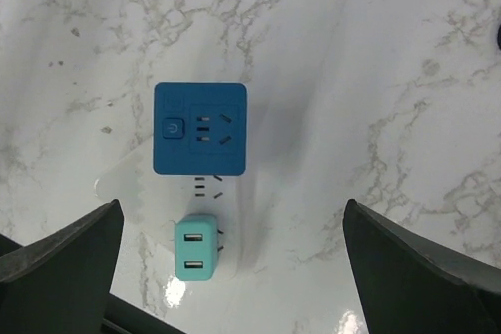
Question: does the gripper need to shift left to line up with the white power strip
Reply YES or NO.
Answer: YES

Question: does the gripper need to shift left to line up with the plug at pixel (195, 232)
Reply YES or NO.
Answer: YES

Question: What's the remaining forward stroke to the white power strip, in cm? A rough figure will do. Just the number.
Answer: 10

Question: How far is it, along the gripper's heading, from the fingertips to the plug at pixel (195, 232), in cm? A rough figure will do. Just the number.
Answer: 5

